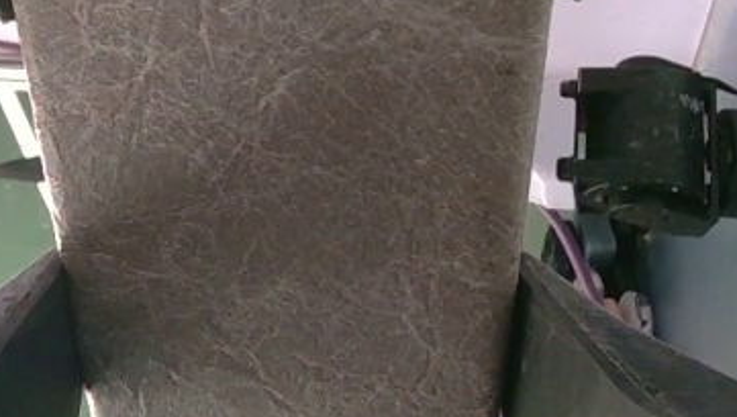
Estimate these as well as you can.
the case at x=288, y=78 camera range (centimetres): 10.7
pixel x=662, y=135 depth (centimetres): 47.8
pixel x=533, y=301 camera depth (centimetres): 12.1
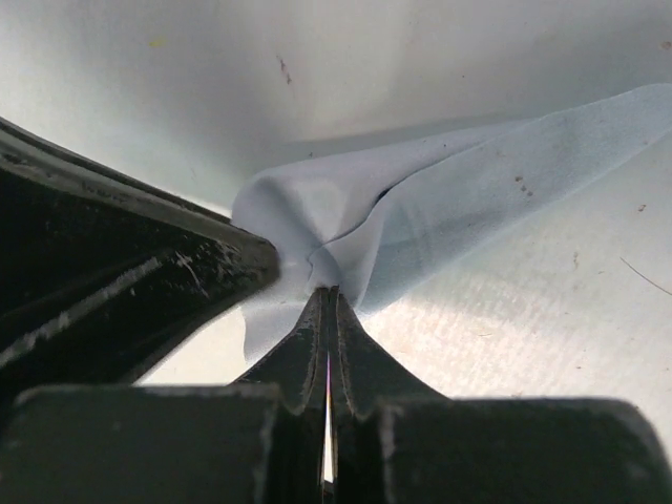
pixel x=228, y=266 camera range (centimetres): 12.2
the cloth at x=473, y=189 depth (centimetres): 12.9
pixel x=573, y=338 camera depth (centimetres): 14.6
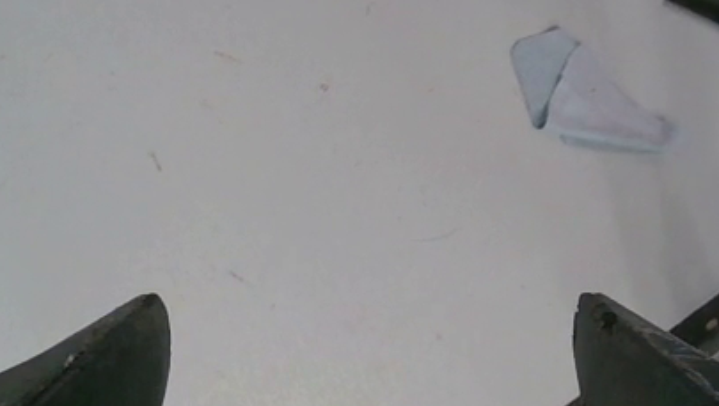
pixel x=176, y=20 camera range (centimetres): 38.3
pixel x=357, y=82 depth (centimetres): 43.8
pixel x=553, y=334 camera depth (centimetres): 50.8
